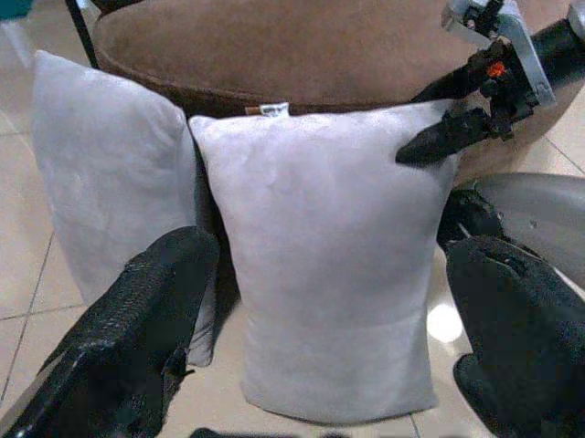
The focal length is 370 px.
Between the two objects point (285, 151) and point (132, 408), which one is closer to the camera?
point (132, 408)

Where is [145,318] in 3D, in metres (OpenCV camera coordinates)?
(-0.027, 0.017, 0.065)

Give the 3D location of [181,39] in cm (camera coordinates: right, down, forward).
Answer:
(-13.5, -20.5, 42.3)

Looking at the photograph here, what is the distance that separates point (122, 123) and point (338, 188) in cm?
21.4

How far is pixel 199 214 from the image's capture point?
42.0cm

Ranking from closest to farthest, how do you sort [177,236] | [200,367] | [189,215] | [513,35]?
[177,236] → [513,35] → [189,215] → [200,367]

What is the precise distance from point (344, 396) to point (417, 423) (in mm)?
145

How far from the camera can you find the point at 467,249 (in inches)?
3.67

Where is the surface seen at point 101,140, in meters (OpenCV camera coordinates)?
(-0.193, -0.076, 0.359)

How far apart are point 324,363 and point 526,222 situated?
0.276m

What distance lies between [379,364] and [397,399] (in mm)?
81

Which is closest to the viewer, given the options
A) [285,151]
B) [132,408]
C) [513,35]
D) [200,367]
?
[132,408]

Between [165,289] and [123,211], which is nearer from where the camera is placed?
[165,289]

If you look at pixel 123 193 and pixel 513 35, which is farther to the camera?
pixel 123 193

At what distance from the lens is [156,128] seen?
347 millimetres

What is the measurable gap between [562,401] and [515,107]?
281mm

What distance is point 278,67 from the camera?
389 mm

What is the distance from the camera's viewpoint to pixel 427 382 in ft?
1.688

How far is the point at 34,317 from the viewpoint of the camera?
640mm

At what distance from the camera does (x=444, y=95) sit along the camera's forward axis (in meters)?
0.359

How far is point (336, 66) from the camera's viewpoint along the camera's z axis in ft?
1.263

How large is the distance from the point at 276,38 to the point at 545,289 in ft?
1.293

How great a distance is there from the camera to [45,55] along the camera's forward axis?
439 millimetres
